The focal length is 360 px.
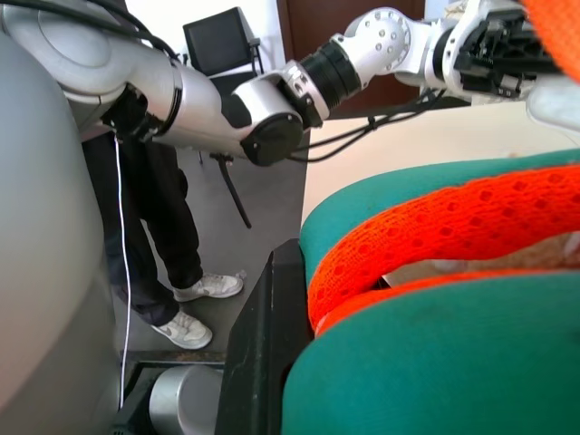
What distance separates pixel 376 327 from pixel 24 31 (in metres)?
0.246

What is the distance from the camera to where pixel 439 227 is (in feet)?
0.201

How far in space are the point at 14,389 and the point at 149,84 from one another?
0.201 m

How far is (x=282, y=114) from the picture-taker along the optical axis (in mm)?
313

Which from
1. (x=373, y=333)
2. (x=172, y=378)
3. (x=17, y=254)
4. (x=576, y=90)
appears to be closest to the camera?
(x=373, y=333)

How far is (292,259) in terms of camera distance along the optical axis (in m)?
0.072

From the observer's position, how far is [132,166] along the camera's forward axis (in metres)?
0.859

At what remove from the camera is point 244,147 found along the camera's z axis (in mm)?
321

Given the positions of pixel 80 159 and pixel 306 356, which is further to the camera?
pixel 80 159

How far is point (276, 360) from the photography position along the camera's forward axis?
0.062 metres

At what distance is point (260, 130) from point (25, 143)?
17.8 cm

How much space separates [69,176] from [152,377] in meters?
0.253

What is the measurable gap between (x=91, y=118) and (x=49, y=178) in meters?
0.071

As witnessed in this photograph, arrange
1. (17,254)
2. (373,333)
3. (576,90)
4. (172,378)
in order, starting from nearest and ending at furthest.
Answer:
(373,333) < (17,254) < (576,90) < (172,378)

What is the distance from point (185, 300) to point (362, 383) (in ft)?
3.539

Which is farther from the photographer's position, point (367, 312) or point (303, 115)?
point (303, 115)

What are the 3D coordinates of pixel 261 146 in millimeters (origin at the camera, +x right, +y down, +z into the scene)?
(-22, -64, 324)

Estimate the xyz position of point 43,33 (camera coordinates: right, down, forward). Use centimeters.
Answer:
(-13.9, -10.5, 20.2)

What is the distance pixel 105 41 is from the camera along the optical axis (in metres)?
0.226

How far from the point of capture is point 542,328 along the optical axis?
0.048 metres

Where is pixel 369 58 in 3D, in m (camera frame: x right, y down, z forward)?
(0.077, -0.145, 0.325)

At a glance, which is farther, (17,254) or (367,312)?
(17,254)

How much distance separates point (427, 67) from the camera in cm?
32.8
